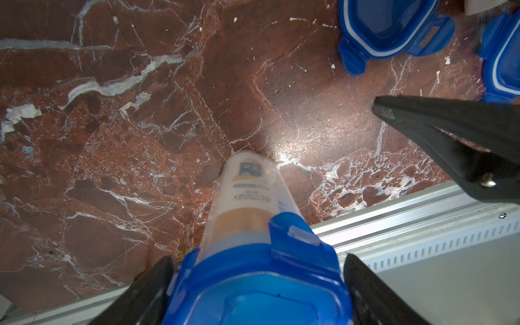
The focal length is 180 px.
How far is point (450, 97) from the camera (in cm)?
19.7
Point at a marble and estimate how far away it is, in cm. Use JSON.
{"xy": [141, 88], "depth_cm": 17.1}
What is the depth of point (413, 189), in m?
0.24
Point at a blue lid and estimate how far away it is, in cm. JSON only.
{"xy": [259, 283], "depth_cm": 6.4}
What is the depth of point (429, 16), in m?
0.16
